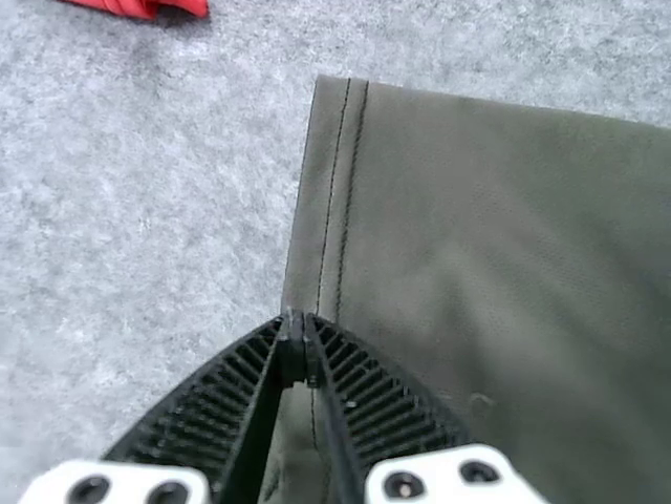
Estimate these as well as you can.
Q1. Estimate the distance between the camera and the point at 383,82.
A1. 18.4 cm

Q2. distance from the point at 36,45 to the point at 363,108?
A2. 15.1 cm

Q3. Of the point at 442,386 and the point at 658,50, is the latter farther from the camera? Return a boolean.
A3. true

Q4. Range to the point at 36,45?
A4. 21.1 cm

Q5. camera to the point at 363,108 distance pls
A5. 17.3 cm

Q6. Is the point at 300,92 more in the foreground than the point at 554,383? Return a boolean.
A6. false

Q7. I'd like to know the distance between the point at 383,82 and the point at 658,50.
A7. 10.2 cm

